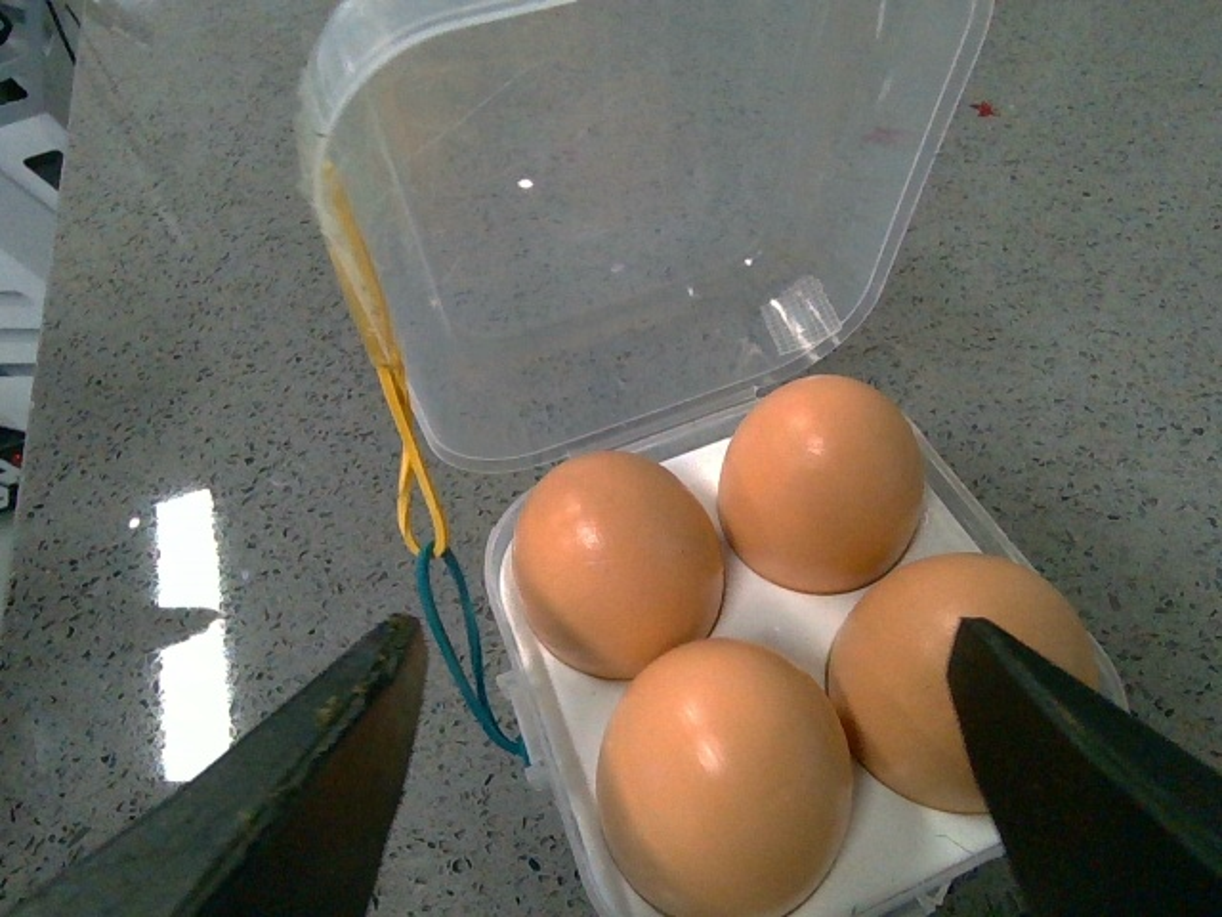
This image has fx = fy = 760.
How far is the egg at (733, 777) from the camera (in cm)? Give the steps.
True span ~ 4.0 cm
Edge pixels: (596, 777), (854, 777)
Span in the image = 854 - 596 = 258 px
Distance = focal length * true span / span in the image = 760 * 4.0 / 258 = 11.8 cm
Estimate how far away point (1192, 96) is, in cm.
31.2
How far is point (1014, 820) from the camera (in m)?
0.087
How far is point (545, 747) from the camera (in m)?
0.139
